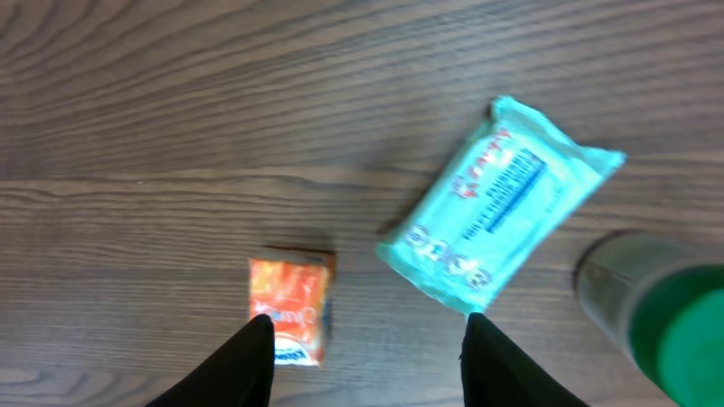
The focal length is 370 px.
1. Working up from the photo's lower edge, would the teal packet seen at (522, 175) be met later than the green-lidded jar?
yes
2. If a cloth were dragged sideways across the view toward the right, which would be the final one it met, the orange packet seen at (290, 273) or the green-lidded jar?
the green-lidded jar
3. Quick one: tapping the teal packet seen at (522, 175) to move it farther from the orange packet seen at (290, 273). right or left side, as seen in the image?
left
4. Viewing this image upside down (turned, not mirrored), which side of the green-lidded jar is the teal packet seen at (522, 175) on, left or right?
right
